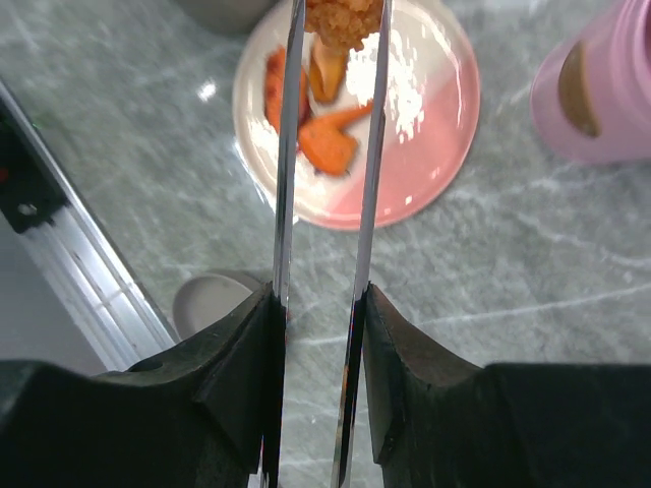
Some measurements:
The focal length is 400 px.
Operator: Estimate depth: point (425, 258). Answer in mm.
Robot: I'd estimate 359 mm.
Operator: Pick the farther one: point (242, 220) or point (378, 323).
Robot: I'd go with point (242, 220).
Operator: Check if point (110, 244) is closer to camera than point (337, 90).
Robot: no
